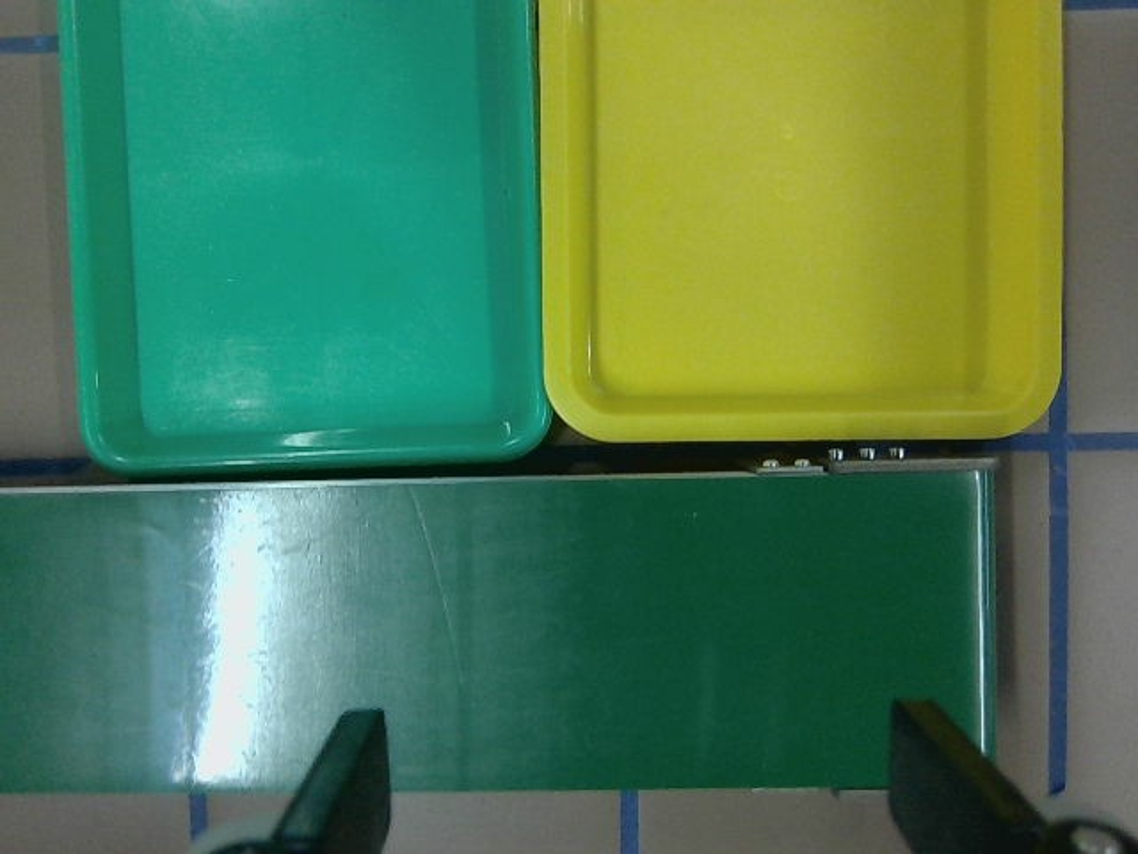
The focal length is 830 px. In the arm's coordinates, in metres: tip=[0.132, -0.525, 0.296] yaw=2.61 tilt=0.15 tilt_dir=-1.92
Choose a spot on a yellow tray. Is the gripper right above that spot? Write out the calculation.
Yellow tray: at (804, 194)
Going straight down, the gripper lands at: (614, 568)
Error right in the image ≈ 0.108 m
Error up in the image ≈ 0.193 m
Image right, in the arm's axes = (cos(yaw), sin(yaw)) = (cos(2.61), sin(2.61)) = (-0.862, 0.507)
Image up, in the arm's axes = (-sin(yaw), cos(yaw)) = (-0.507, -0.862)
Move = error right · image right + error up · image up = 0.108 · (-0.862, 0.507) + 0.193 · (-0.507, -0.862) = (-0.191, -0.112) m
Goal = tip + move = (0.132, -0.525) + (-0.191, -0.112) = (-0.059, -0.637) m
Length of the move = √((-0.191)² + (-0.112)²) = 0.221 m
Lined up (within 0.02 m)? 0.221 ≥ 0.02, so no
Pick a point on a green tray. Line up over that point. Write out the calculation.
Green tray: at (303, 178)
Going straight down, the gripper lands at: (614, 568)
Error right in the image ≈ -0.166 m
Error up in the image ≈ 0.210 m
Image right, in the arm's axes = (cos(yaw), sin(yaw)) = (cos(2.61), sin(2.61)) = (-0.862, 0.507)
Image up, in the arm's axes = (-sin(yaw), cos(yaw)) = (-0.507, -0.862)
Move = error right · image right + error up · image up = -0.166 · (-0.862, 0.507) + 0.210 · (-0.507, -0.862) = (0.037, -0.265) m
Goal = tip + move = (0.132, -0.525) + (0.037, -0.265) = (0.169, -0.790) m
Length of the move = √(0.037² + (-0.265)²) = 0.268 m
Lined up before moving (within 0.02 m)? 0.268 ≥ 0.02, so no
